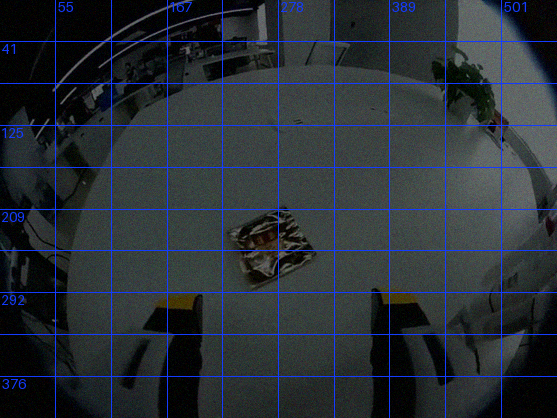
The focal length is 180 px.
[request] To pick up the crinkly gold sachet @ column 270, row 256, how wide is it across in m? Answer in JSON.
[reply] {"answer_m": 0.061}
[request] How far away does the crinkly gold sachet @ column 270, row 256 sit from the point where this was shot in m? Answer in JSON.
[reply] {"answer_m": 0.155}
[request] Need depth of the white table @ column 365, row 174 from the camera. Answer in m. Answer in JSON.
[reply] {"answer_m": 0.212}
